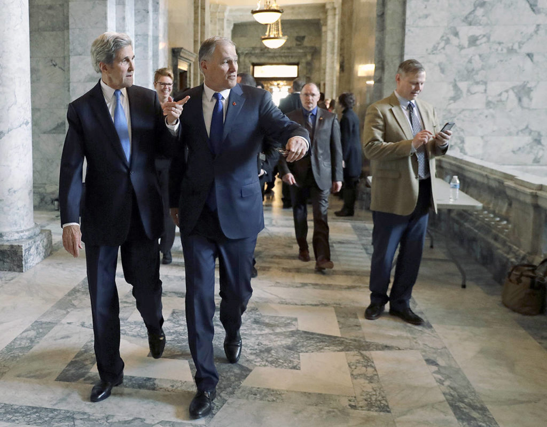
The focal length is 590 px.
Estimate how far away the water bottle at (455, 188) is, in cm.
560.2
